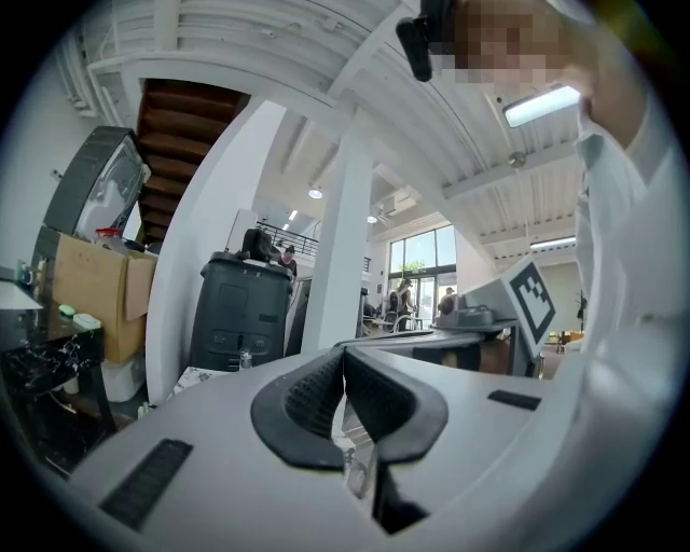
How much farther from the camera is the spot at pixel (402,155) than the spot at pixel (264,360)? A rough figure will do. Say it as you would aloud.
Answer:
fifty-six centimetres
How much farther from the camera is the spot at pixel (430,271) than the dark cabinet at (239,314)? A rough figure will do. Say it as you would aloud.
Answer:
four hundred seventy-six centimetres
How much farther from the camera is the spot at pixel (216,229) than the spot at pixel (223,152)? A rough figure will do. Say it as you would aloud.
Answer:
forty-three centimetres
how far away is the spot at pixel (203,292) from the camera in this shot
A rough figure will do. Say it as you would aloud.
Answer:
seventy-four centimetres
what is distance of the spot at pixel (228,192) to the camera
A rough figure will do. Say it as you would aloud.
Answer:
one hundred sixteen centimetres
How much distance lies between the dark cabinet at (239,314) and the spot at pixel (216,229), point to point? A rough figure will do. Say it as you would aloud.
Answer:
eighty-seven centimetres
